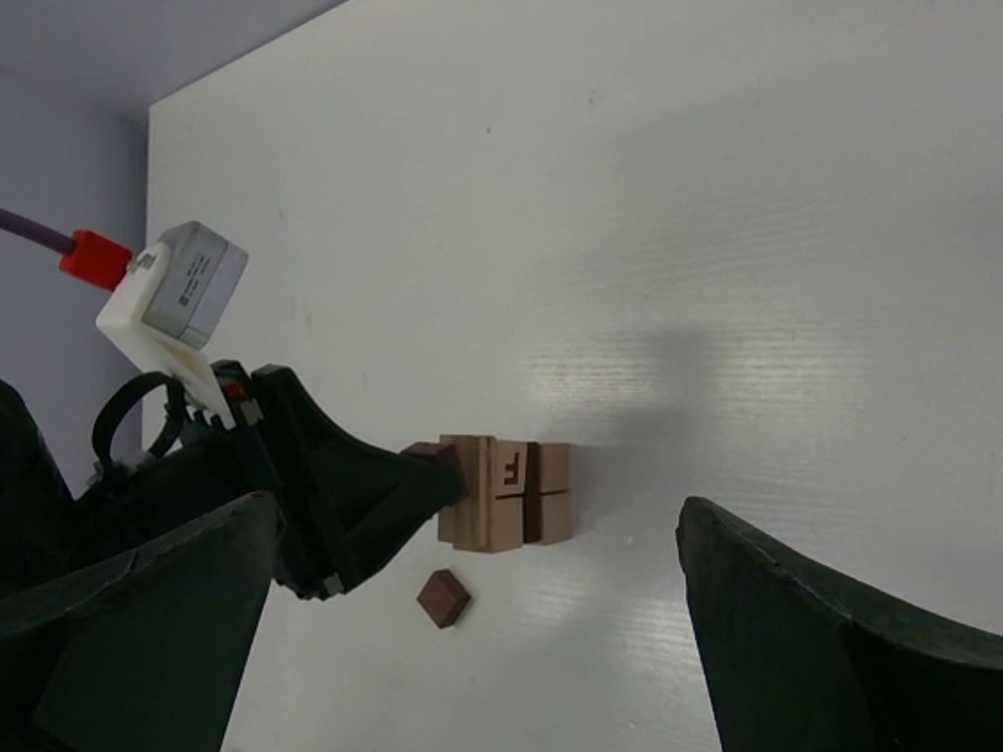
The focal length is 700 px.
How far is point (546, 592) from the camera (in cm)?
45.0
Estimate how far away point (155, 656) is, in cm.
9.9
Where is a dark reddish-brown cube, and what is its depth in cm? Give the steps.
Pixel: (444, 597)
Edges: (430, 580), (458, 617)
Size in pixels = √((458 - 430)² + (617 - 580)²) = 46 px
True size ≈ 3.2 cm
Distance = focal length · true size / size in pixels = 700 · 3.2 / 46 = 48.7 cm
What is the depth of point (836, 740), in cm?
7.9
